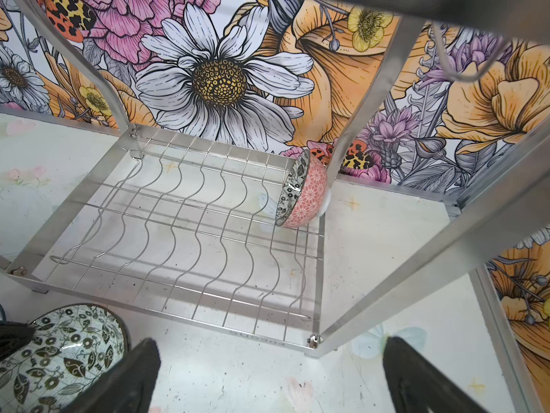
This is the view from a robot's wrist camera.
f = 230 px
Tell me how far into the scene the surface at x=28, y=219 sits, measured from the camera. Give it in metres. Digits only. 0.368
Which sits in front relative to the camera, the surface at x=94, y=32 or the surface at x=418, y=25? surface at x=418, y=25
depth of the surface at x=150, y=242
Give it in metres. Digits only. 0.366
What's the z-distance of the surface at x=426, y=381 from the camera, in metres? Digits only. 0.065
